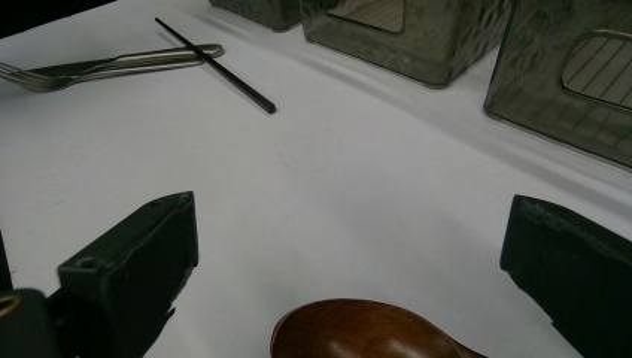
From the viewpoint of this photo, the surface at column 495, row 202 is 16cm away.
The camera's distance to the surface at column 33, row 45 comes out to 40cm.
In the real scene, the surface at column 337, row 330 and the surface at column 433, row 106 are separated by 16cm, point to point.
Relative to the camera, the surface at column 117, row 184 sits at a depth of 21cm.
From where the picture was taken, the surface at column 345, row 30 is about 26cm away.
